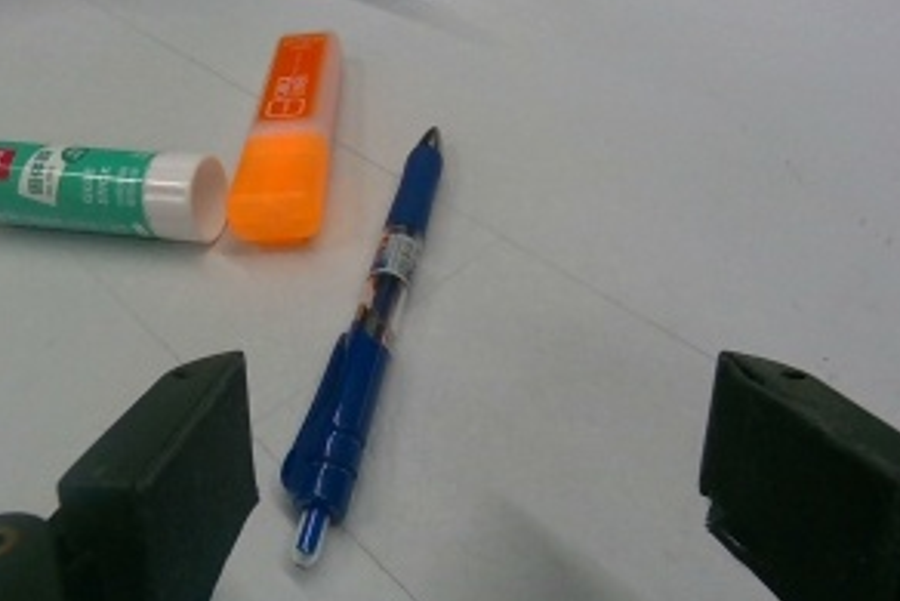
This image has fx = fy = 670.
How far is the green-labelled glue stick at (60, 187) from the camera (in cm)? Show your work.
Actual size ≈ 2.3 cm
Edge pixels: (58, 230), (63, 150)
Size in the image = √((63 − 58)² + (230 − 150)²) = 80 px
Depth = focal length × actual size / size in the image = 670 × 2.3 / 80 = 19.3 cm
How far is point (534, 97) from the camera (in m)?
0.24
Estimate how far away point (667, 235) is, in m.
0.19
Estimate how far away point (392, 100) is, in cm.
24.9
